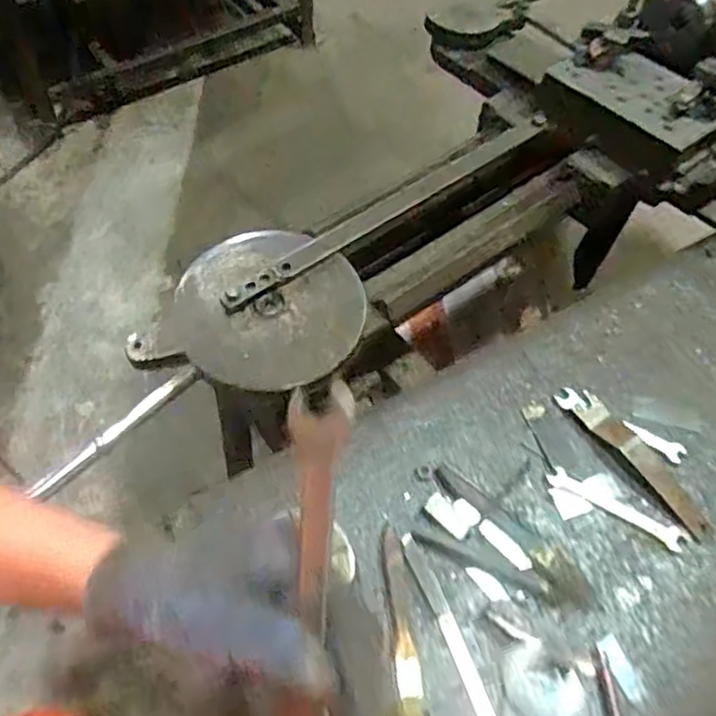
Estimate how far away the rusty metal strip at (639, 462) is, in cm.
57.7
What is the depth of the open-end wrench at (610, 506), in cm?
56.3
